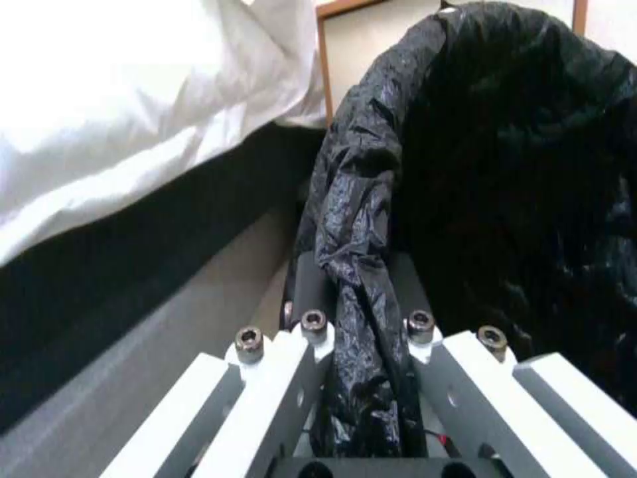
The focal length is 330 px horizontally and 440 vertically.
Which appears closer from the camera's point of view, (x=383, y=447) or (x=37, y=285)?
(x=383, y=447)

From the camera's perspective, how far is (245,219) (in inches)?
23.05

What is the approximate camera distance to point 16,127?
0.800ft

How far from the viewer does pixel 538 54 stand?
15.9 centimetres

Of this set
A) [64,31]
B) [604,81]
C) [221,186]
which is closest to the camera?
[604,81]

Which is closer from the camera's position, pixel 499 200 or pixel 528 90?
pixel 528 90

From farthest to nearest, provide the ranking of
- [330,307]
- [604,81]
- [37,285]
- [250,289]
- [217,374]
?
[250,289], [37,285], [604,81], [330,307], [217,374]

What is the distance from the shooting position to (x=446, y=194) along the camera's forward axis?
19.4 centimetres

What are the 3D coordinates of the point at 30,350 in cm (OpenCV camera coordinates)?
(-28.0, 7.8, 30.9)

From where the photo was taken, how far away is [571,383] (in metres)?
0.072

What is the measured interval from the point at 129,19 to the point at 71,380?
287mm

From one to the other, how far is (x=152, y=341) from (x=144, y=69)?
0.848ft

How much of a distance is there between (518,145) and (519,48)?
0.044 meters

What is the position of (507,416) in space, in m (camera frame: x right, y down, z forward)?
(0.037, 0.026, 0.065)

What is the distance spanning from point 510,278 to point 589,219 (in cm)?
5.0

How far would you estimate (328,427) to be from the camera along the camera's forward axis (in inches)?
3.59

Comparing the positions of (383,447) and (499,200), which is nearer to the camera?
(383,447)

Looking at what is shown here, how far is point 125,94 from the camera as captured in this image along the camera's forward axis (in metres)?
0.311

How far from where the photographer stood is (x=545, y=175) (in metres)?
0.191

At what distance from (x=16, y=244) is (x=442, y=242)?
0.329 meters

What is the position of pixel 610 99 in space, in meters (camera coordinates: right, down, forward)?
(0.150, -0.056, 0.168)

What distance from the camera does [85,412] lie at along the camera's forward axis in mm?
350

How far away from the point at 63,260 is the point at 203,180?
7.48 inches
